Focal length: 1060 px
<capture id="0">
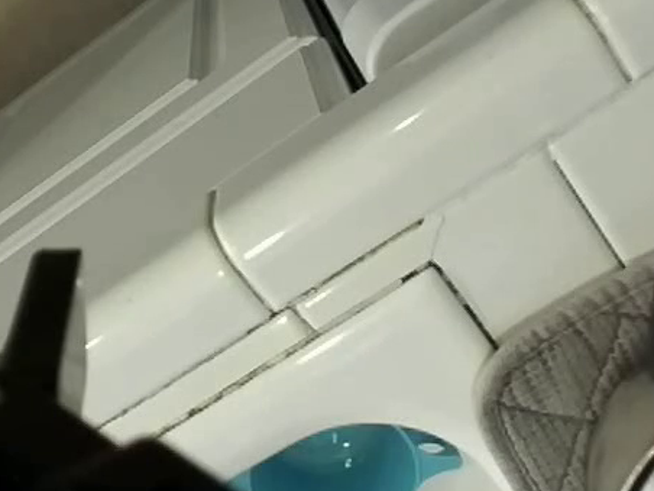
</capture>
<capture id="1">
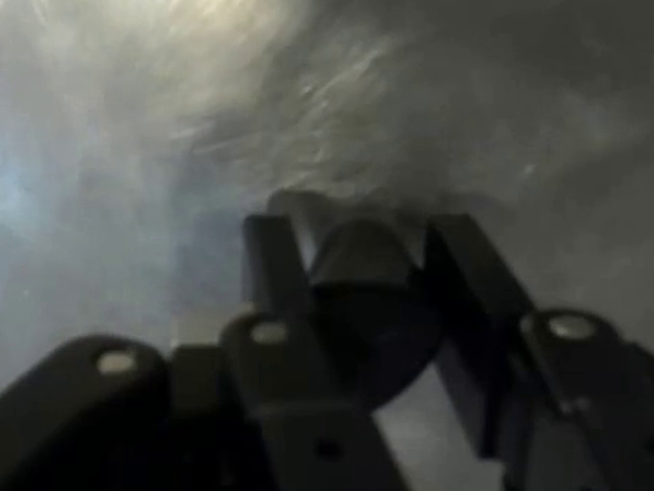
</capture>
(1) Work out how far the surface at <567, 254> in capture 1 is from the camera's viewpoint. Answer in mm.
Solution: 184 mm
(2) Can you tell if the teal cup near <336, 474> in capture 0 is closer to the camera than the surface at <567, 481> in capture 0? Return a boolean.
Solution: false
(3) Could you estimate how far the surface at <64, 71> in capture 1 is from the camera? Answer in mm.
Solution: 169 mm
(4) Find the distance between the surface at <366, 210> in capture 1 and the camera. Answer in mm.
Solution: 177 mm
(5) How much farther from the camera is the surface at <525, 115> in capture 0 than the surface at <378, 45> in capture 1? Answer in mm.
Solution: 224 mm
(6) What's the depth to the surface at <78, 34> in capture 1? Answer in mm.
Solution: 167 mm
